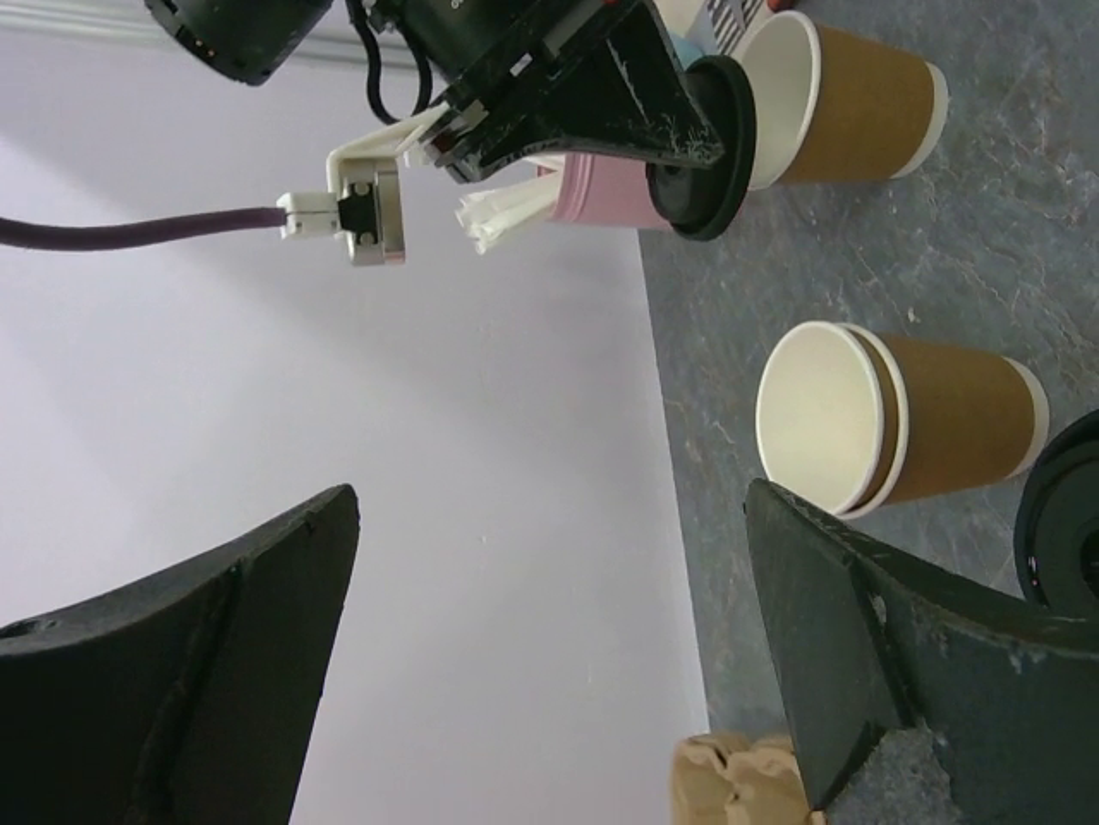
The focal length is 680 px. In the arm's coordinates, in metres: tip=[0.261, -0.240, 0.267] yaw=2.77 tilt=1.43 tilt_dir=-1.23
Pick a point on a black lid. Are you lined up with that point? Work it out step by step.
Black lid: at (1068, 525)
Going straight down, the gripper lands at: (1084, 476)
Error right in the picture ≈ -0.003 m
Error up in the picture ≈ -0.014 m
Picture right, in the arm's axes = (cos(yaw), sin(yaw)) = (cos(2.77), sin(2.77)) = (-0.932, 0.363)
Picture up, in the arm's axes = (-sin(yaw), cos(yaw)) = (-0.363, -0.932)
Move = error right × picture right + error up × picture up = -0.003 × (-0.932, 0.363) + (-0.014) × (-0.363, -0.932) = (0.008, 0.012) m
New position = tip + move = (0.261, -0.240) + (0.008, 0.012) = (0.269, -0.228) m
Length of the move = √(0.008² + 0.012²) = 0.014 m
Lined up (within 0.02 m)? 0.014 < 0.02, so yes
